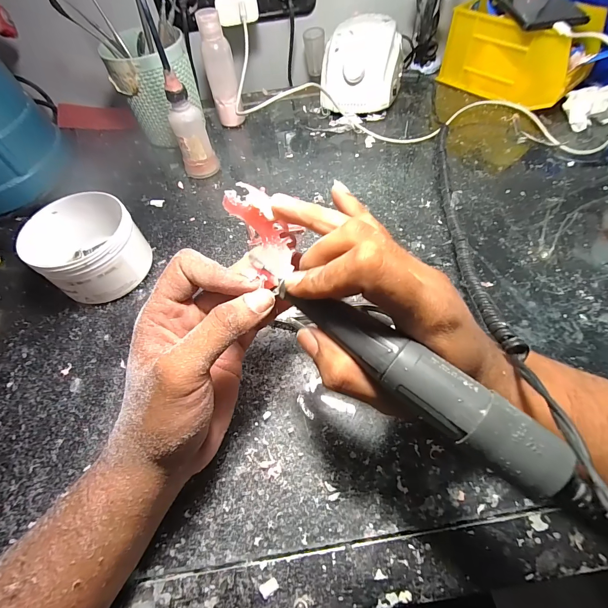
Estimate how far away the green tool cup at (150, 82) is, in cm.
41.1
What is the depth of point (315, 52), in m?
0.463
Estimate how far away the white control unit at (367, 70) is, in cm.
45.3
